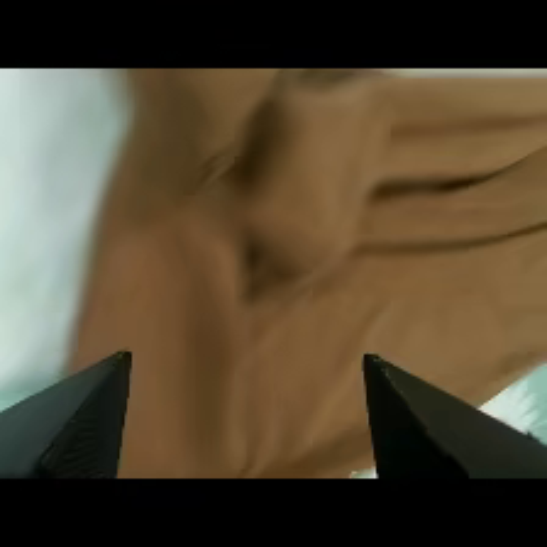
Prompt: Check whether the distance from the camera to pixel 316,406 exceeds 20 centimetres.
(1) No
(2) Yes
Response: 2

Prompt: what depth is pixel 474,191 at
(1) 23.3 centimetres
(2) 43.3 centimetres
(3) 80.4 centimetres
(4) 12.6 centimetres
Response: 2

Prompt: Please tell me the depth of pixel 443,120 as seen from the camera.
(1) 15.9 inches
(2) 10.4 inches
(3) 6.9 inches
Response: 1

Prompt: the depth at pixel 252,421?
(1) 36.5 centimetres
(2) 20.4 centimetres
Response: 1

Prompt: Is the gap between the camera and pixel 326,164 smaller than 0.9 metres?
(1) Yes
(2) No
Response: 1

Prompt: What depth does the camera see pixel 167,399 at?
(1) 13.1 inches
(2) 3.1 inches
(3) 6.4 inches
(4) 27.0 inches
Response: 1

